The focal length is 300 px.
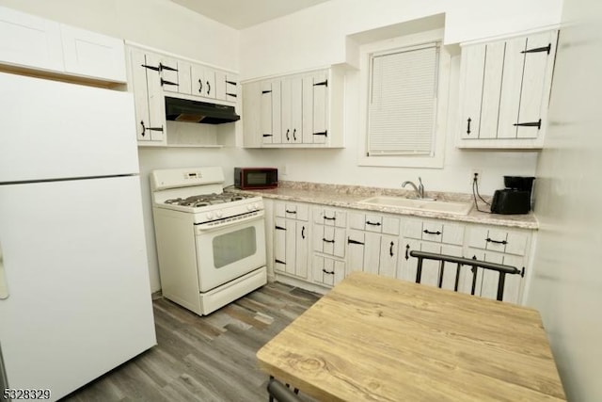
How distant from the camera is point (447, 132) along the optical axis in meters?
2.61

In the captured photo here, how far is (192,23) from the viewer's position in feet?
9.88

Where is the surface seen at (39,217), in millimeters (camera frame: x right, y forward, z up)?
(-1317, 1495, -80)

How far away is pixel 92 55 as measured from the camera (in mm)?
2072

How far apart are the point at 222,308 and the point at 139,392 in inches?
37.8

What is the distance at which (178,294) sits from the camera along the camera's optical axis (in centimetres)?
268

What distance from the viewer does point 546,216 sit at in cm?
163

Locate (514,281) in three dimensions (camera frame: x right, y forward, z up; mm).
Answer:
(1418, 1970, -536)

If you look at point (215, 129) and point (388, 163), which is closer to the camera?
point (388, 163)

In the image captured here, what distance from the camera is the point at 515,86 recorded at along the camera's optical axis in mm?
2014

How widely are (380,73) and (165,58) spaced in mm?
1985

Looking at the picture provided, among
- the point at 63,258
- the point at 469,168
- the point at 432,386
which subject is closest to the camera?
the point at 432,386

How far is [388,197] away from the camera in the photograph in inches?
113

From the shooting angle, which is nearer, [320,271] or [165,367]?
[165,367]

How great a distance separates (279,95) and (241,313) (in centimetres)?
219

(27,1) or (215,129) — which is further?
(215,129)

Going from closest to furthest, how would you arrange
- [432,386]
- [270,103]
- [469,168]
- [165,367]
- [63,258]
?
[432,386] < [63,258] < [165,367] < [469,168] < [270,103]

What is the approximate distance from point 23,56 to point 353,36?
2.44m

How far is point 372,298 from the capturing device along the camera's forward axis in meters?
1.16

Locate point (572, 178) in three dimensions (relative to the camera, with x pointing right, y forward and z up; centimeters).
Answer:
(104, 114, 9)

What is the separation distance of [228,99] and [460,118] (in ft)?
7.42

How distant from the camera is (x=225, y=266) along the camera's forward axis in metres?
2.63

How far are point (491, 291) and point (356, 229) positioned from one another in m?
1.05
